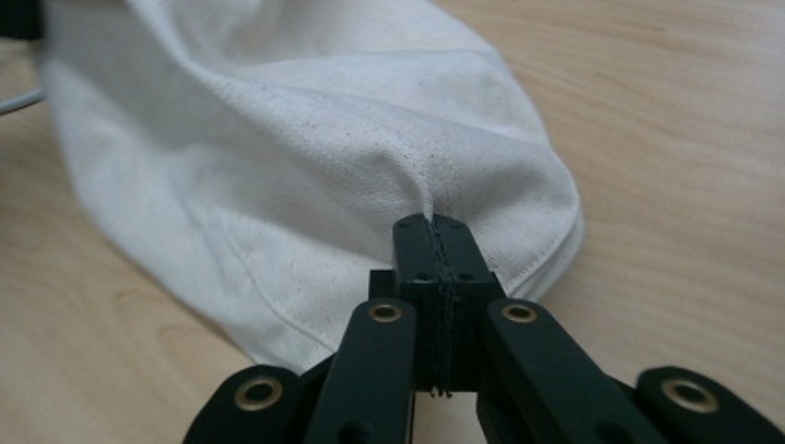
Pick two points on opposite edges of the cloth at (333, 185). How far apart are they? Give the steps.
True size ≈ 22.1 cm
Edge pixels: (76, 185), (573, 185)
Apparent size = 573 − 76 = 497 px
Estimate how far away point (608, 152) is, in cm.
19.1
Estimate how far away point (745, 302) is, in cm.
14.7
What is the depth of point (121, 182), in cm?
18.5
